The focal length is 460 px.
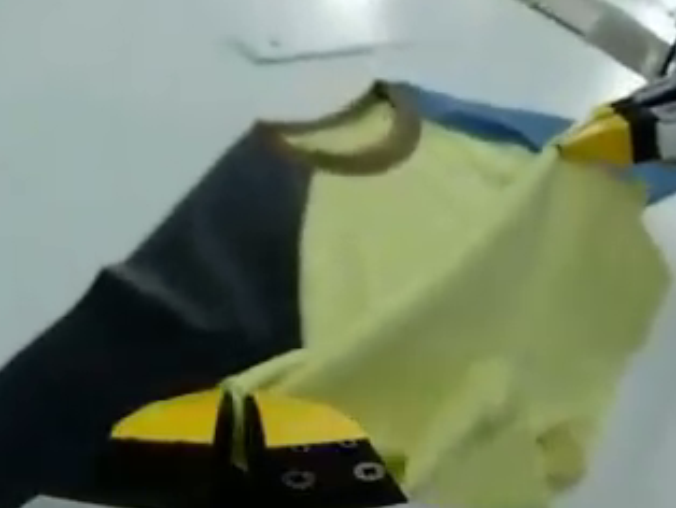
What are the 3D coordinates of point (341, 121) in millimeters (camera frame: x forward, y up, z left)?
(310, 91, -4)

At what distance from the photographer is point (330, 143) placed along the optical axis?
11.30 inches

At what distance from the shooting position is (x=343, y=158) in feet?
0.92

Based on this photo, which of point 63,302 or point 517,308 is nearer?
point 63,302

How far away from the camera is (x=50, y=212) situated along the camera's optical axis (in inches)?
7.86

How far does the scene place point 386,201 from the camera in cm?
26.2

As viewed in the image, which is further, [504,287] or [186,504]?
[504,287]

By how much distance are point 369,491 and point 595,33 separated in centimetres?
247.0

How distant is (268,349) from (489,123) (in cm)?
27.4

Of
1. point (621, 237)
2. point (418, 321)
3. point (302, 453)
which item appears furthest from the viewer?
point (621, 237)

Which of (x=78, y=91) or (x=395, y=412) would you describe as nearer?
(x=395, y=412)

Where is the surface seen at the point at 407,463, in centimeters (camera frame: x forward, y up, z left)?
(14.9, -7.4, -2.8)

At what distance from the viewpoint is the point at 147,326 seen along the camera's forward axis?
0.17 metres

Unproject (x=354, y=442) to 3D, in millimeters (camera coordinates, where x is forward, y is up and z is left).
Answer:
(94, -41, -5)

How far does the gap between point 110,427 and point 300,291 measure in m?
0.10

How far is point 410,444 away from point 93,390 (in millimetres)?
118

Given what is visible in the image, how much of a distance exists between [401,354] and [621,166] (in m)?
0.21

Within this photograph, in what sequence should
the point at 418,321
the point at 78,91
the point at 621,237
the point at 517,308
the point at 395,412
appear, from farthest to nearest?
the point at 78,91
the point at 621,237
the point at 517,308
the point at 418,321
the point at 395,412

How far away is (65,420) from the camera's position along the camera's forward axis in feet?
0.45

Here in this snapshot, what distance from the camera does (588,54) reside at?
0.68 meters

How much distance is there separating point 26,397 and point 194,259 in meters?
0.10

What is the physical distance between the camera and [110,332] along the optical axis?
0.547 ft

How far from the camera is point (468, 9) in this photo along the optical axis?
25.37 inches
